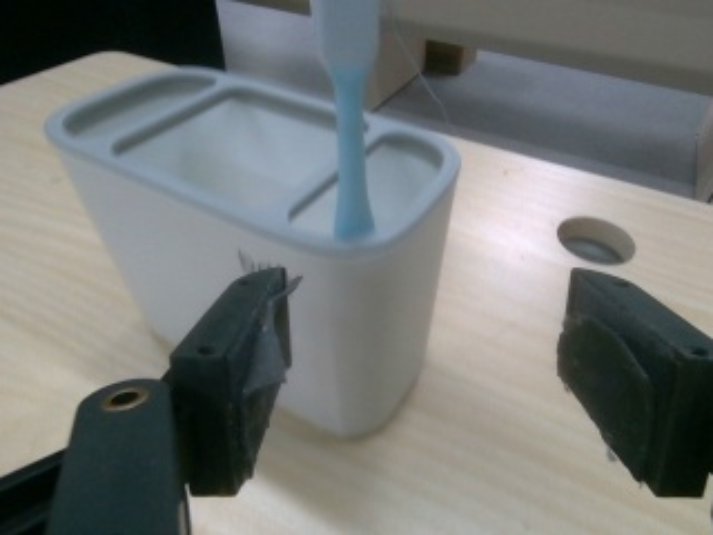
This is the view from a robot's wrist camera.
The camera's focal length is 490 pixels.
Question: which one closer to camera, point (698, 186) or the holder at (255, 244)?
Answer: The holder at (255, 244)

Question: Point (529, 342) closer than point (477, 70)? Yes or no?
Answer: Yes

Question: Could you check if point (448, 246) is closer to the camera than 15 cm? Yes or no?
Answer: No

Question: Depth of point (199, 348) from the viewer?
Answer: Around 7.0 cm

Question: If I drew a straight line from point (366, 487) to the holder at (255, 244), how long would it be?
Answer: Around 11.2 cm

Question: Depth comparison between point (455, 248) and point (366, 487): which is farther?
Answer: Point (455, 248)

